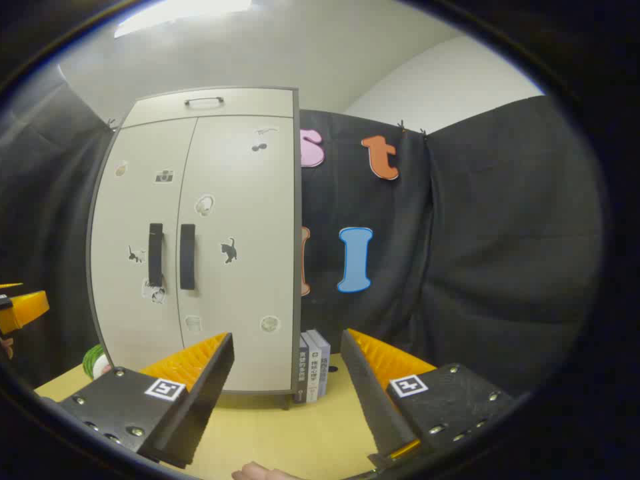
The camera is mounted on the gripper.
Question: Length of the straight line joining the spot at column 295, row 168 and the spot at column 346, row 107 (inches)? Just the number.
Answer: 98.7

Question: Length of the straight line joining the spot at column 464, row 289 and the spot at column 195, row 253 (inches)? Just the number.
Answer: 37.0

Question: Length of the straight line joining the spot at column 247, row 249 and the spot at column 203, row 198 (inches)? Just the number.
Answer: 6.4

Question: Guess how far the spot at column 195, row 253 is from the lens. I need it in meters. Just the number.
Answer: 0.392

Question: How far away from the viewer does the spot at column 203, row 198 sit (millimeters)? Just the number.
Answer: 406

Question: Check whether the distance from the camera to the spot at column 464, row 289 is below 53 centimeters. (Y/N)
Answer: N

